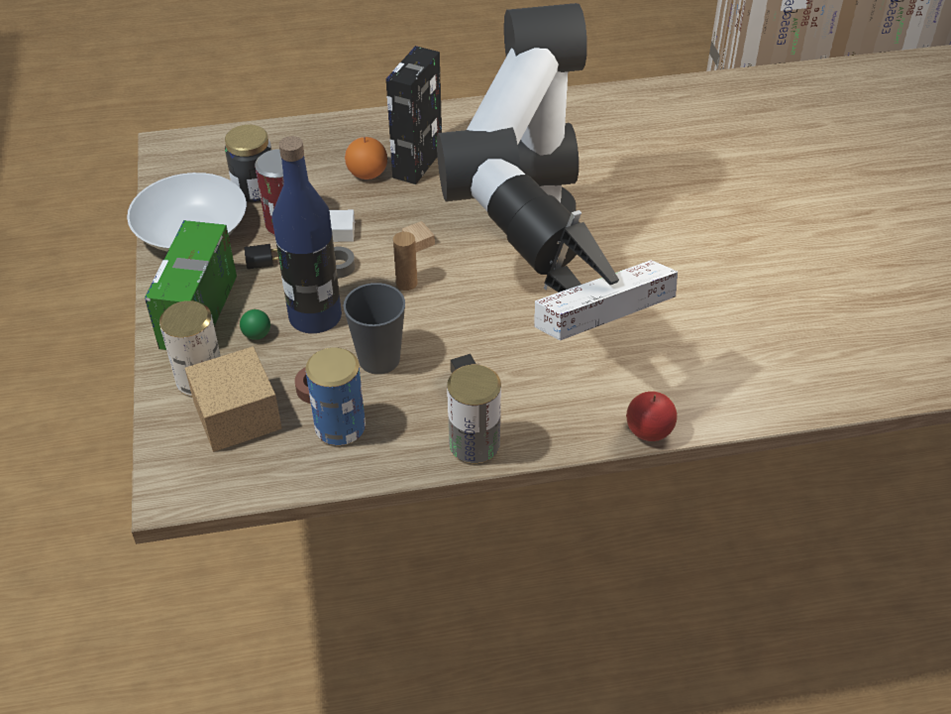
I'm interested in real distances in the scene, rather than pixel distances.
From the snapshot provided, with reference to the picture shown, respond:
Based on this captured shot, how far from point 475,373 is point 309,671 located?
33.38 inches

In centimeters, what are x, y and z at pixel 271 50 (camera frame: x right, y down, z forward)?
(-57.9, -87.2, 341.2)

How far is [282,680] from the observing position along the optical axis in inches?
81.29

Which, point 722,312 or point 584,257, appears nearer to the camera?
point 584,257

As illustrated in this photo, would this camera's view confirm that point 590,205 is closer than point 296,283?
No

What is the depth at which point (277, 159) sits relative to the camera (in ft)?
5.804

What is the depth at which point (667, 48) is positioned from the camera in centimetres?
341.2

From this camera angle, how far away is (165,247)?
1753 millimetres

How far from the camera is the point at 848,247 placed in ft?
5.952

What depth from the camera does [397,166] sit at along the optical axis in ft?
6.262

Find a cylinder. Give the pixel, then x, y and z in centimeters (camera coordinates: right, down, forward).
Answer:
[405,261], at (-10.0, -13.6, 171.1)

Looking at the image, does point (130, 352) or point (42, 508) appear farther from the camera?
point (130, 352)

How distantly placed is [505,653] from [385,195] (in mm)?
821

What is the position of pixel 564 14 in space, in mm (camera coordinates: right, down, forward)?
(118, -455, 1596)

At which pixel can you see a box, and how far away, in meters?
(414, 113), 1.828 meters

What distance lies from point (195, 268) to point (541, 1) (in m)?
2.240

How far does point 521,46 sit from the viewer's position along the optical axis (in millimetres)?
1586

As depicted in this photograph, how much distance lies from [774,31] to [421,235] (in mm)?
974

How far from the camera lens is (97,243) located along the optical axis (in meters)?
2.845
